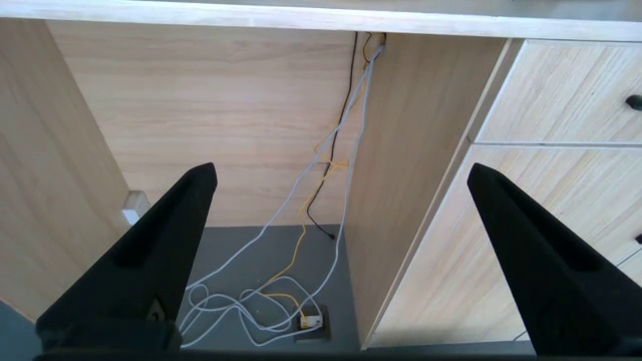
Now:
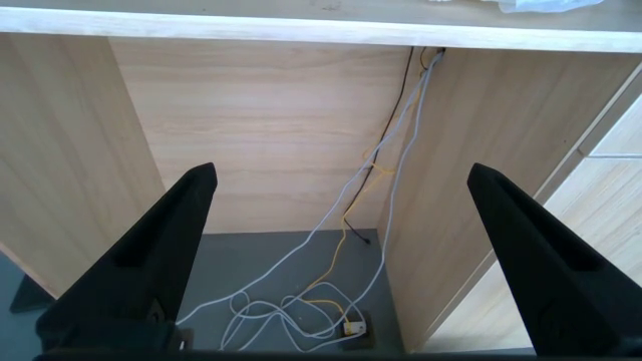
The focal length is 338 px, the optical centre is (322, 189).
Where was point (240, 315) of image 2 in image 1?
[197, 308]
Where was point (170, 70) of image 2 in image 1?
[116, 62]
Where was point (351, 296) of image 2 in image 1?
[309, 290]
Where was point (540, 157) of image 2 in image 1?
[443, 146]
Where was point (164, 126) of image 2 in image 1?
[117, 119]
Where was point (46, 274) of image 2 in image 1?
out of view
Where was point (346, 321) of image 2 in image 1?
[302, 315]
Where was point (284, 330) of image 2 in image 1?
[240, 323]
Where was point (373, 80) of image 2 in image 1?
[321, 74]
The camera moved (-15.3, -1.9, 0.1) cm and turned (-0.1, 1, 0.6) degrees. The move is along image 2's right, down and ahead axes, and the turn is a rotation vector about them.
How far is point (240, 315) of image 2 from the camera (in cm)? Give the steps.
In image 1: (197, 308)
Lens distortion: small
Without the rotation = (197, 308) rotated by (0.1, -1, -0.6) degrees = (192, 309)
Shift in x = 192 − 240 = -48 px
Pixels from centre = 192 − 322 = -130 px
Depth = (focal length × move right − pixels from centre × move ahead) ÷ shift = (338 × (-15.3) − (-130) × 0.1) ÷ (-48) = (-5171.4 − (-13)) ÷ (-48) = -5158.4 ÷ (-48) = 107.5 cm
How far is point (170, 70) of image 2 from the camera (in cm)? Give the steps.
In image 1: (116, 62)
Lens distortion: small
Without the rotation = (116, 62) rotated by (0.1, -1, -0.6) degrees = (106, 62)
Shift in x = 106 − 170 = -64 px
Pixels from centre = 106 − 322 = -216 px
Depth = (focal length × move right − pixels from centre × move ahead) ÷ shift = (338 × (-15.3) − (-216) × 0.1) ÷ (-64) = (-5171.4 − (-21.6)) ÷ (-64) = -5149.8 ÷ (-64) = 80.5 cm
